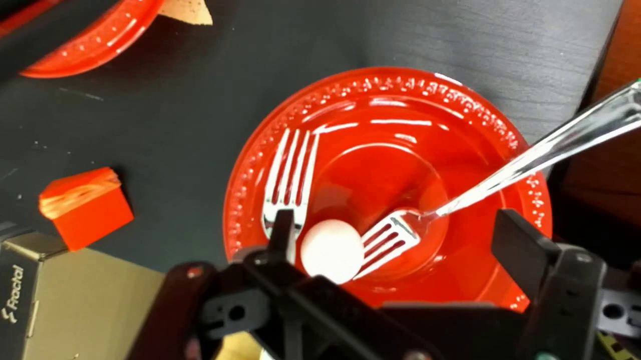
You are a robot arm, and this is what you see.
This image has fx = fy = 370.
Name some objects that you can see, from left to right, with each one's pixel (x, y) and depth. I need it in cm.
cardboard box: [56, 303], 39.4 cm
red block: [84, 208], 23.2 cm
red plate: [112, 33], 18.8 cm
silver fork: [292, 192], 20.3 cm
white ball: [333, 249], 22.8 cm
red plate: [390, 139], 22.5 cm
silver fork: [400, 231], 22.8 cm

